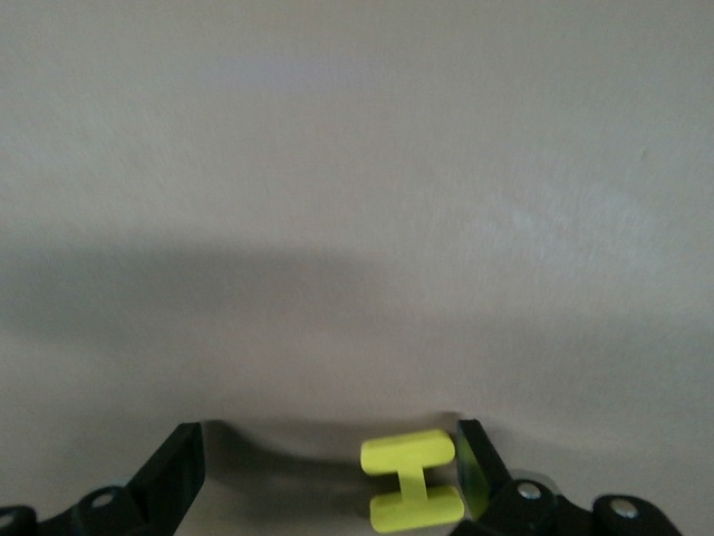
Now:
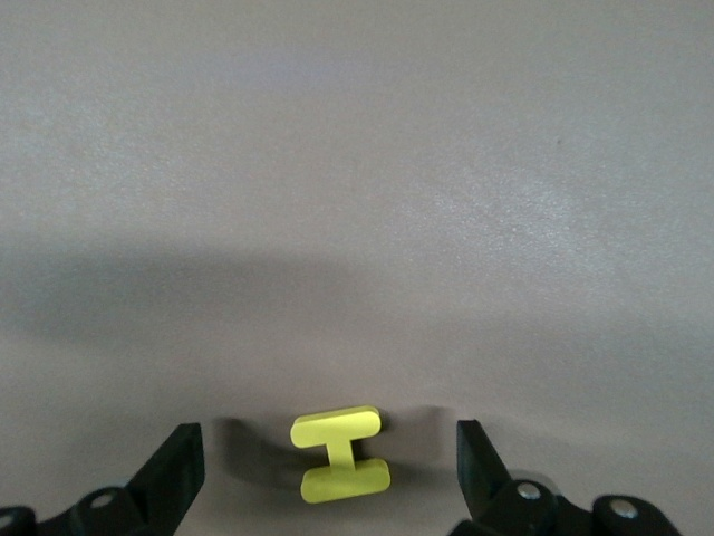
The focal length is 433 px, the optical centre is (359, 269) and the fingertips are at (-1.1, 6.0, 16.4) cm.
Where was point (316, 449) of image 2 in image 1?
[387, 476]
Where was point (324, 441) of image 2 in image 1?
[394, 468]
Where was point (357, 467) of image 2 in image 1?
[429, 495]
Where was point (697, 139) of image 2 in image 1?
out of view
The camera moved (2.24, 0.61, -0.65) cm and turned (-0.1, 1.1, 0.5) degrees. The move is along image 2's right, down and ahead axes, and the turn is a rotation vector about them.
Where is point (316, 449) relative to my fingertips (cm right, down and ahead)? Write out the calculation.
In image 1: (387, 476)
Lens distortion: small
Corrected for the turn = (387, 476) rotated by (0.1, -1.1, -0.5) degrees = (380, 475)
Disparity in x = 380 - 316 = 64 px
Pixels from centre = 380 - 359 = 21 px
Depth = (focal length * move right - pixels from centre * move ahead) / disparity = (433 * 2.24 - 21 * (-0.65)) / 64 = (969.92 - (-13.65)) / 64 = 983.57 / 64 = 15.4 cm
Right of the camera = (x - centre x) * depth / focal length = (316 - 359) * 15.4 / 433 = -1.5 cm
Down from the camera = (y - centre y) * depth / focal length = (449 - 269) * 15.4 / 433 = 6.4 cm
From the fingertips = (right, down, depth) - fingertips = (-1.5, 6.4, 15.4) - (-1.1, 6.0, 16.4) = (-0.4, 0.4, -1.0) cm
Between the fingers? yes
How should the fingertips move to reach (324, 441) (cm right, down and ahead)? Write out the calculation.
In image 1: (394, 468)
Lens distortion: small
Corrected for the turn = (394, 468) rotated by (0.1, -1.1, -0.5) degrees = (387, 467)
Disparity in x = 387 - 324 = 63 px
Pixels from centre = 387 - 359 = 28 px
Depth = (focal length * move right - pixels from centre * move ahead) / disparity = (433 * 2.24 - 28 * (-0.65)) / 63 = (969.92 - (-18.2)) / 63 = 988.12 / 63 = 15.7 cm
Right of the camera = (x - centre x) * depth / focal length = (324 - 359) * 15.7 / 433 = -1.3 cm
Down from the camera = (y - centre y) * depth / focal length = (441 - 269) * 15.7 / 433 = 6.2 cm
From the fingertips = (right, down, depth) - fingertips = (-1.3, 6.2, 15.7) - (-1.1, 6.0, 16.4) = (-0.2, 0.2, -0.7) cm
Between the fingers? yes
